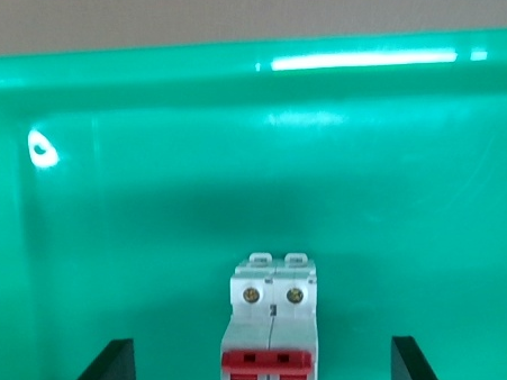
(1) Please say which way the tray at pixel (458, 177) must be moved horizontally for it to be centred in this photo.
(A) right
(B) left
Solution: B
(2) quick one: does the breaker at pixel (270, 343) move right or left to get to the tray at pixel (458, 177)?
(A) left
(B) right
Solution: B
(3) When the tray at pixel (458, 177) is moved to the breaker at pixel (270, 343), is the motion up or down in the image?
(A) up
(B) down
Solution: B
